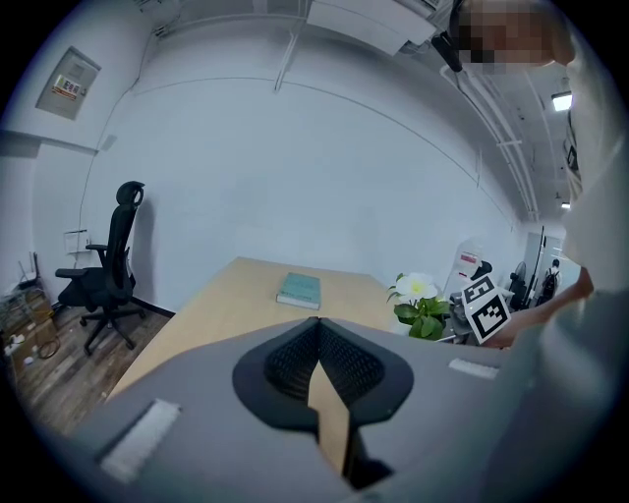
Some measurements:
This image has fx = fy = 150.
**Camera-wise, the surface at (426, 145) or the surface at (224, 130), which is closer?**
the surface at (224, 130)

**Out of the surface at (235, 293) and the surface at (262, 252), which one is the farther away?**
the surface at (262, 252)

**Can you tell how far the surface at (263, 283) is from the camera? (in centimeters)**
64.9 cm

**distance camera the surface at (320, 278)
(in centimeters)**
87.1 cm

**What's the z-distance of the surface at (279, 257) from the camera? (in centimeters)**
102.2 cm

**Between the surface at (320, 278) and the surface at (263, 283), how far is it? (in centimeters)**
34.8 cm

